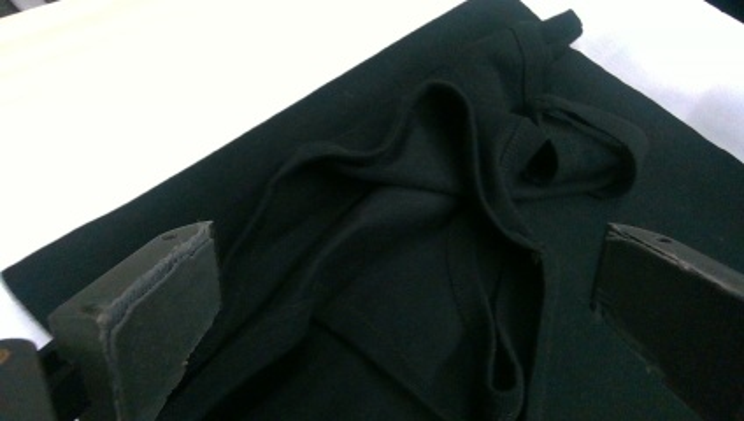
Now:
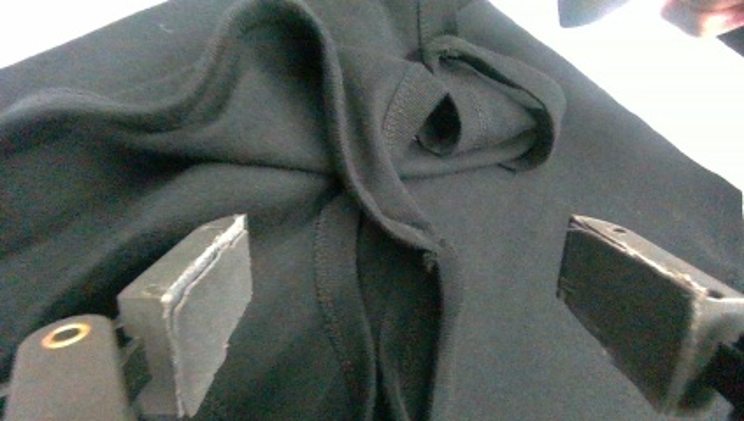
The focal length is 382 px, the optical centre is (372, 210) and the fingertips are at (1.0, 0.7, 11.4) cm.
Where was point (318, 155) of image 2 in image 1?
[456, 183]
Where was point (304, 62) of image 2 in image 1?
[449, 117]
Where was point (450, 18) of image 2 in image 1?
[546, 74]
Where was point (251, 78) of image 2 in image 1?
[418, 132]
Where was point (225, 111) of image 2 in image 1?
[403, 153]
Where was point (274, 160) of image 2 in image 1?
[428, 185]
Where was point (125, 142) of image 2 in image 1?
[347, 173]
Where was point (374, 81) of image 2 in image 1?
[495, 131]
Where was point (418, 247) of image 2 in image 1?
[527, 247]
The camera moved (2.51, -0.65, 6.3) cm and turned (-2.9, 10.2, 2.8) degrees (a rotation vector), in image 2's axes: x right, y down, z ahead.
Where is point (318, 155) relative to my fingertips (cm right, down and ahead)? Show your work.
Same point in image 1: (456, 183)
Lens distortion: small
With the camera's turn undone = (456, 183) rotated by (2.9, -10.2, -2.8) degrees = (385, 162)
Shift in x = 385 - 318 = 67 px
Pixels from centre = 385 - 372 = 13 px
Depth = (focal length * move right - pixels from centre * move ahead) / shift = (382 * 2.51 - 13 * 6.3) / 67 = (958.82 - 81.9) / 67 = 876.92 / 67 = 13.1 cm
Right of the camera = (x - centre x) * depth / focal length = (318 - 372) * 13.1 / 382 = -1.9 cm
Down from the camera = (y - centre y) * depth / focal length = (155 - 210) * 13.1 / 382 = -1.9 cm
Offset = (right, down, depth) - fingertips = (-1.9, -1.9, 13.1) - (1.0, 0.7, 11.4) = (-2.9, -2.6, 1.7) cm
Between the fingers? no
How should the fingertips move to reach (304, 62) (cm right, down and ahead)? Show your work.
Same point in image 1: (449, 117)
Lens distortion: small
With the camera's turn undone = (449, 117) rotated by (2.9, -10.2, -2.8) degrees = (376, 96)
Shift in x = 376 - 304 = 72 px
Pixels from centre = 376 - 372 = 4 px
Depth = (focal length * move right - pixels from centre * move ahead) / shift = (382 * 2.51 - 4 * 6.3) / 72 = (958.82 - 25.2) / 72 = 933.62 / 72 = 13.0 cm
Right of the camera = (x - centre x) * depth / focal length = (304 - 372) * 13.0 / 382 = -2.3 cm
Down from the camera = (y - centre y) * depth / focal length = (62 - 210) * 13.0 / 382 = -5.0 cm
Offset = (right, down, depth) - fingertips = (-2.3, -5.0, 13.0) - (1.0, 0.7, 11.4) = (-3.3, -5.7, 1.6) cm
Between the fingers? no
